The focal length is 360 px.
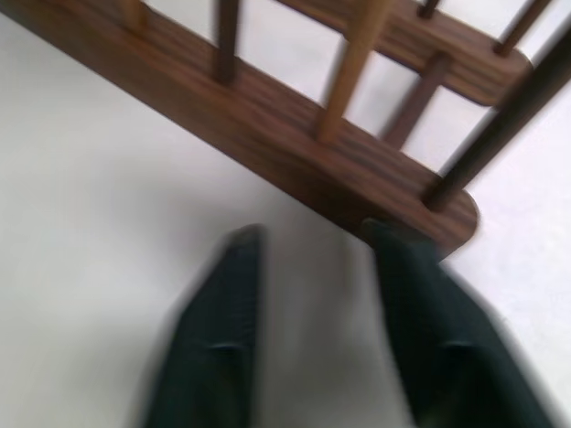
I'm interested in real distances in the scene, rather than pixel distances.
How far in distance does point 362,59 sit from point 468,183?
40 millimetres

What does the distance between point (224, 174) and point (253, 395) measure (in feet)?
0.24

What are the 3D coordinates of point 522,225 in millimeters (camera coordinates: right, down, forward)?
(83, 4, 127)

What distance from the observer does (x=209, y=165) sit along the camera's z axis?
0.406 ft

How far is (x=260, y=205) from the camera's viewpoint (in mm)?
119

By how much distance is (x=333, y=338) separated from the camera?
94 mm

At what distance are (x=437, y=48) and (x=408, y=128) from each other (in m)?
0.07

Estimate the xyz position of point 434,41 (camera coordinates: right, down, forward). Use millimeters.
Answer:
(67, -77, 162)

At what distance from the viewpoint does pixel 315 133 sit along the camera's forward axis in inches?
4.27

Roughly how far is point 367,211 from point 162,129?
7.8 cm

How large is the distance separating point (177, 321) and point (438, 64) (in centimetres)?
15.4

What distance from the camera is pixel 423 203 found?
0.10m

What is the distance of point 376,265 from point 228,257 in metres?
0.04

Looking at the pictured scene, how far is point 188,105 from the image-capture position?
12.0 cm

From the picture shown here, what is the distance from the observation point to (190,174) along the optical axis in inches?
4.75

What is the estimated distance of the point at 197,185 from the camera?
4.68 inches

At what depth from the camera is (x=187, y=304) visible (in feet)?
0.22

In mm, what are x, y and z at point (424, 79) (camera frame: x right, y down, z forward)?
(58, -56, 151)
